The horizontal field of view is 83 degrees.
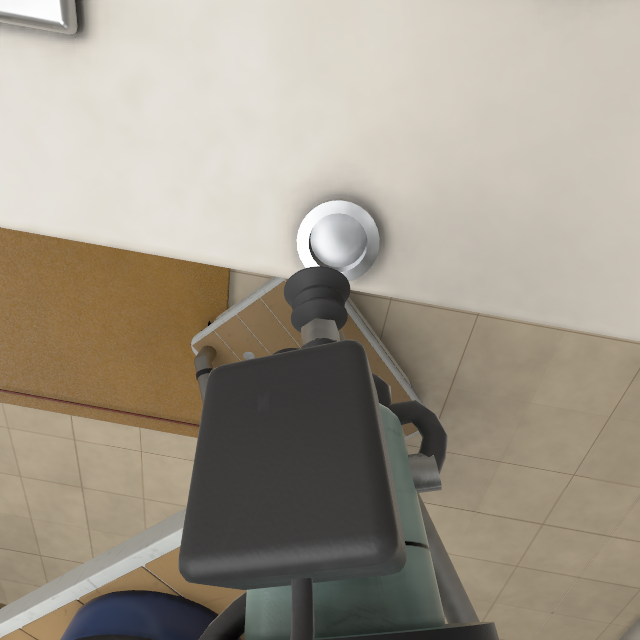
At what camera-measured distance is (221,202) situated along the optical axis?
0.253 meters

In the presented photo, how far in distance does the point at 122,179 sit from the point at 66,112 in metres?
0.050

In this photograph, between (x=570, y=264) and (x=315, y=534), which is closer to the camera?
(x=315, y=534)

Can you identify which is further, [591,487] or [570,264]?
[591,487]

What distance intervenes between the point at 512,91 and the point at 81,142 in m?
0.278

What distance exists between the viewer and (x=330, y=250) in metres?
0.259

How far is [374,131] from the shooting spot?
228mm

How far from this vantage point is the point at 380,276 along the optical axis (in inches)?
10.48

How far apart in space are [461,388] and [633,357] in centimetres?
57.5

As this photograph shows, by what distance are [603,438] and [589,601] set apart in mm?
1037

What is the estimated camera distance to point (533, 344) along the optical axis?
1247 millimetres

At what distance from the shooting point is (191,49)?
0.716 ft

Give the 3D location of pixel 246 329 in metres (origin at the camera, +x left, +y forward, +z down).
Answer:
(0.232, 1.137, 0.030)

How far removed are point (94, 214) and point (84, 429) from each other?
1.655 metres

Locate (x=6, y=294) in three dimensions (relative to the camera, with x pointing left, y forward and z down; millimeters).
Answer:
(1135, 1304, -92)

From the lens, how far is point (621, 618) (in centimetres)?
180.7

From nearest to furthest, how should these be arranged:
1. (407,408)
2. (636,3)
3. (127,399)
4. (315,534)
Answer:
(315,534)
(407,408)
(636,3)
(127,399)

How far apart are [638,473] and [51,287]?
2343mm

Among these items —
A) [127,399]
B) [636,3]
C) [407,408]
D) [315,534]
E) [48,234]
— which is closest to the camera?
[315,534]

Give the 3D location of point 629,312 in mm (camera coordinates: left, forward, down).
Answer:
(-226, 263, -5)

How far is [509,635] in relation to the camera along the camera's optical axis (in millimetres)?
1935

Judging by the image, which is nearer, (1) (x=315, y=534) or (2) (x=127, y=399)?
(1) (x=315, y=534)

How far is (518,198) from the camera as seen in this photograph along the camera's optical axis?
9.36 inches
